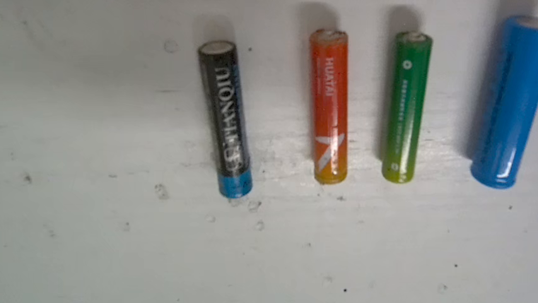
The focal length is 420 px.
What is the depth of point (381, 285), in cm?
16.2
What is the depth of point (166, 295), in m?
0.149
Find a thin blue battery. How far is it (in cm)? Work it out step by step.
Location: (529, 36)
Edges: (484, 184), (534, 17)
Apparent size = sqrt((534 - 484)^2 + (184 - 17)^2) = 174 px
Physical size: about 4.9 cm
Depth = focal length * physical size / apparent size = 420 * 4.9 / 174 = 11.8 cm
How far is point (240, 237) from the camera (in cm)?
14.3
